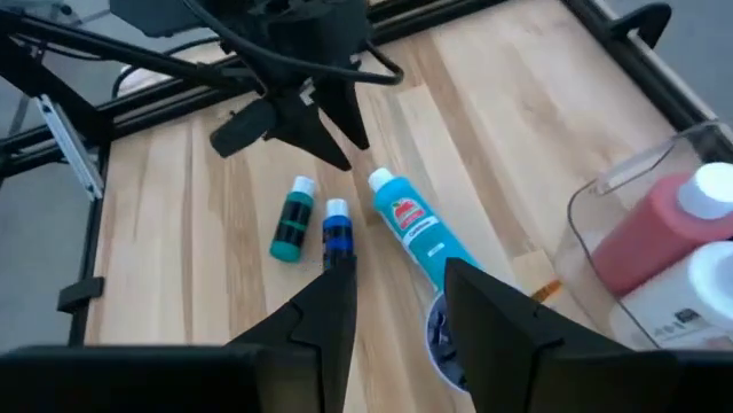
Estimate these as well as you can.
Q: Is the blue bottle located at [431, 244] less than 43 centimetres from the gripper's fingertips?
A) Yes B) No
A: A
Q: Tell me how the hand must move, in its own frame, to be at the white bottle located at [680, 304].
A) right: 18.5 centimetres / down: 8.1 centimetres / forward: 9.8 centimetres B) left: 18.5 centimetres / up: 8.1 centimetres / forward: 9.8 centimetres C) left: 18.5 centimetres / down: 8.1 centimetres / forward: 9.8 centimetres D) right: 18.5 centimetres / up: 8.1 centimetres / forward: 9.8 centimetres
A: A
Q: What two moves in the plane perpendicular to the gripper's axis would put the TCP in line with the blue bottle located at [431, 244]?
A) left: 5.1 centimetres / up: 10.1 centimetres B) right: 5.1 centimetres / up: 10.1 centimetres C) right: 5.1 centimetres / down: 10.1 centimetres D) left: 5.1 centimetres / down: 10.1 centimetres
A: C
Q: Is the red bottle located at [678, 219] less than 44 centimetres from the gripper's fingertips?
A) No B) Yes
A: B
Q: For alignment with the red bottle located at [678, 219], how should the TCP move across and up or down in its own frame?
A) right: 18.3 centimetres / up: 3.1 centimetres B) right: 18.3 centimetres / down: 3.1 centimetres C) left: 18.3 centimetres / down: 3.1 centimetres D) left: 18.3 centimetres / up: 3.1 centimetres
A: B
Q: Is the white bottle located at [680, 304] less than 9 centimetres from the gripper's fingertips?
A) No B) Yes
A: A
